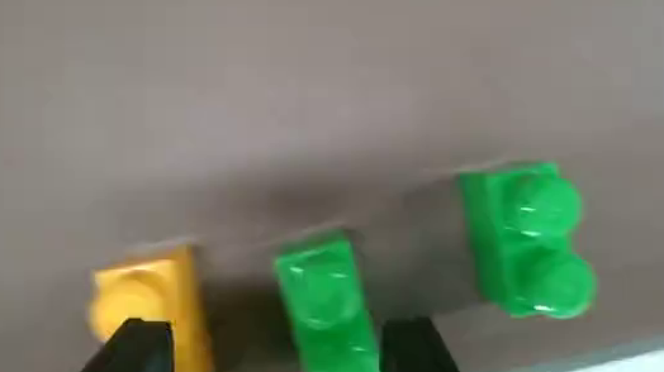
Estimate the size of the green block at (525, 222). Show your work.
True size ≈ 6.2 cm
Endpoints: (515, 164), (541, 312)
Apparent size = √((541 − 515)² + (312 − 164)²) = 150 px
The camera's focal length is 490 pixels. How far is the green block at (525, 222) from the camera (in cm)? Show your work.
Depth = focal length × true size / apparent size = 490 × 6.2 / 150 = 20.3 cm
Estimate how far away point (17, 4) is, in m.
0.226
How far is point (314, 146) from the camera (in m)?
0.236
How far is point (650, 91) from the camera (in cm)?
24.6
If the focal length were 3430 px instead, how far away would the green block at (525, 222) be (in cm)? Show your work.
Depth = focal length × true size / apparent size = 3430 × 6.2 / 150 = 141.8 cm
